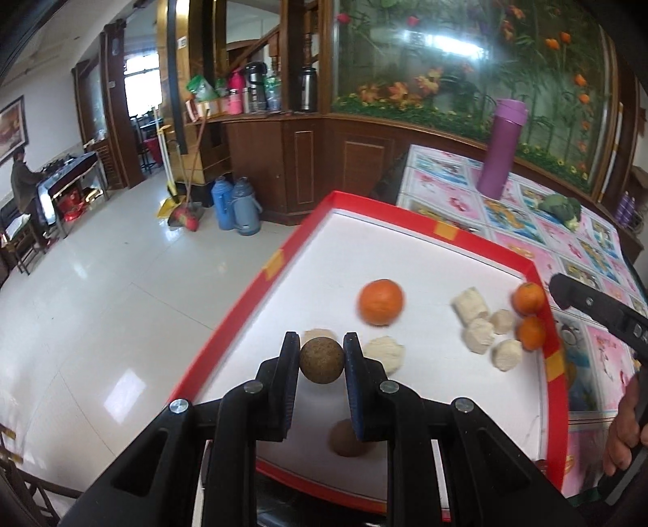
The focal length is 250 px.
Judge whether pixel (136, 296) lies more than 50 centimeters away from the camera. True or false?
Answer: true
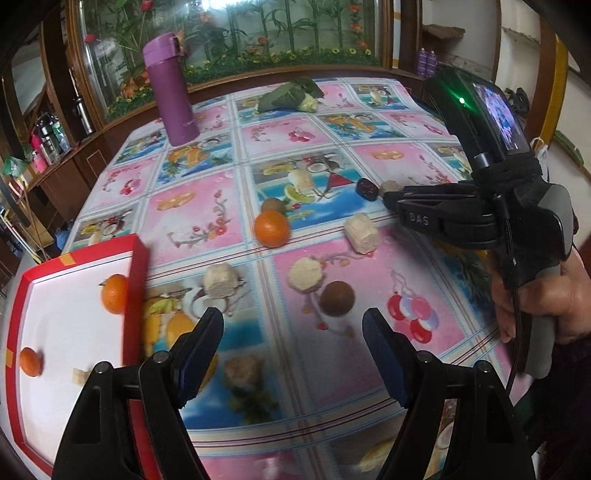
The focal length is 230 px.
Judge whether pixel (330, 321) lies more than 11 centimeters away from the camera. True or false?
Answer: true
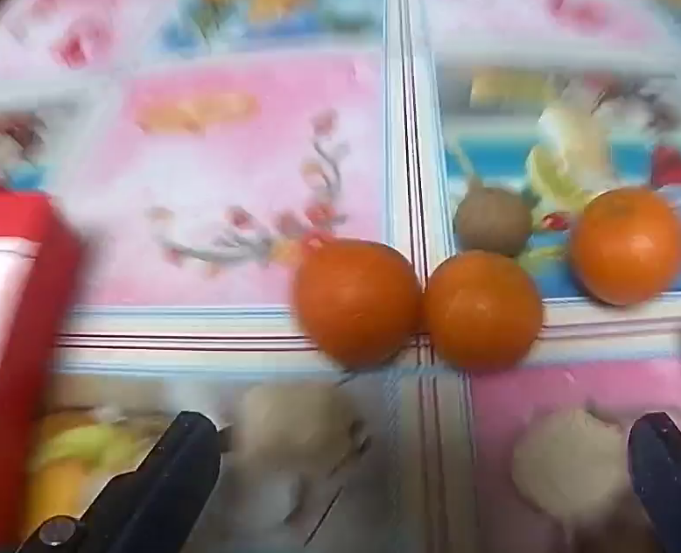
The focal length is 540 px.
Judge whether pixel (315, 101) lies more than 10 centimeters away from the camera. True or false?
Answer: true
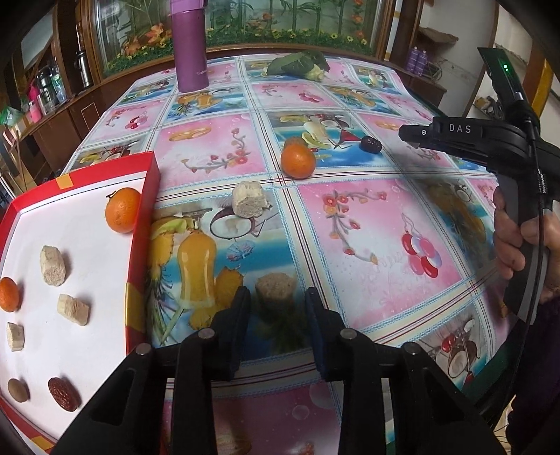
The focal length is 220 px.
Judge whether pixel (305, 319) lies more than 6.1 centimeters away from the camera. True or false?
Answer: true
